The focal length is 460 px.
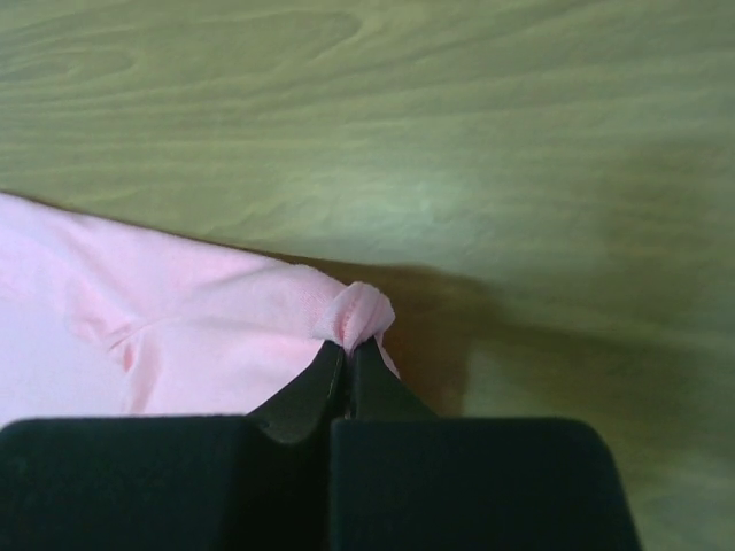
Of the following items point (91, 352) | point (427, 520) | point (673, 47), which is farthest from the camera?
point (91, 352)

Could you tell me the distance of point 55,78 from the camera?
0.30 m

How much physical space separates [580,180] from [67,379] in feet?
1.15

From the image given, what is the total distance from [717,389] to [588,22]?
120 millimetres

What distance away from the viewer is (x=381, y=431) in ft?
0.11

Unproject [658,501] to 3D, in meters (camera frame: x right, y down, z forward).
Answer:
(0.093, 0.072, 0.145)

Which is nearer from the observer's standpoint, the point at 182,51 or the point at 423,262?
the point at 423,262

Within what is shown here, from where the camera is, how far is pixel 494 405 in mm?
170

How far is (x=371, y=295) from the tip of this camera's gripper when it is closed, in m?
0.02

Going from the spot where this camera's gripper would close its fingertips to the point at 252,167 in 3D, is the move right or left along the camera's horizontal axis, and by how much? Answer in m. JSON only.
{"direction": "left", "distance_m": 0.052}

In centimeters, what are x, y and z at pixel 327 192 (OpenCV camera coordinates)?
(-1.8, -3.8, 19.8)

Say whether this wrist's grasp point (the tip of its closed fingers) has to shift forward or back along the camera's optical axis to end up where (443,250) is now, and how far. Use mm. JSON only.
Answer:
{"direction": "forward", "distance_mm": 25}

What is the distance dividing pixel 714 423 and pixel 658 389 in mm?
17

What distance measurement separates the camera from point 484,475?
31 mm

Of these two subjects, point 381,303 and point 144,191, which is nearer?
point 381,303

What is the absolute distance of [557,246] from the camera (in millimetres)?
153

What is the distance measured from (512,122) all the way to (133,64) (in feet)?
0.73

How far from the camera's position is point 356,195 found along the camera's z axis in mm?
191

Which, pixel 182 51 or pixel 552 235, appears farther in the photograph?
pixel 182 51

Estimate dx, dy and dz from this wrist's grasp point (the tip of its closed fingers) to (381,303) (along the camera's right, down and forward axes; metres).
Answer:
(0.009, -0.011, -0.006)

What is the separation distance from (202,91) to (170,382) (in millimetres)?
160

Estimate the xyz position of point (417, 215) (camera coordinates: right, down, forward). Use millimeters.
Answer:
(19, -25, 178)

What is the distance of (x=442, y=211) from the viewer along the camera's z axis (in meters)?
0.17

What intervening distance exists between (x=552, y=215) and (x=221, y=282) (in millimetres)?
158

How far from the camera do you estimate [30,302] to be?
338mm

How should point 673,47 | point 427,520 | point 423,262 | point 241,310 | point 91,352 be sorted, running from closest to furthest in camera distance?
point 427,520
point 673,47
point 423,262
point 241,310
point 91,352

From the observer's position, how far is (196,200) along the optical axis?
0.788ft
